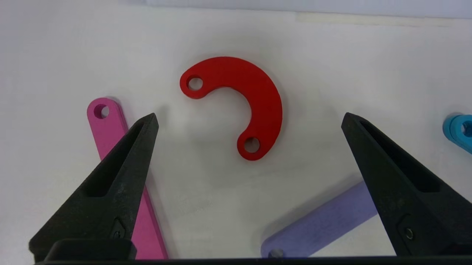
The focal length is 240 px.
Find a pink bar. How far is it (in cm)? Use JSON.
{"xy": [108, 127], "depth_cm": 14.0}
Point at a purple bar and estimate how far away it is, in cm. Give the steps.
Position in the image: (336, 217)
Edges: (309, 213), (328, 244)
Size in pixels = √((328 − 309)² + (244 − 213)²) = 36 px
True size ≈ 2.0 cm
Distance = focal length × true size ÷ size in pixels = 240 × 2.0 ÷ 36 = 13.3 cm
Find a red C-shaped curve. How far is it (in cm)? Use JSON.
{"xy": [230, 72], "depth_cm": 14.3}
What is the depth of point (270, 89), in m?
0.142
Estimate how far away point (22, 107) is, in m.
0.151
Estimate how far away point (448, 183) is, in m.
0.145
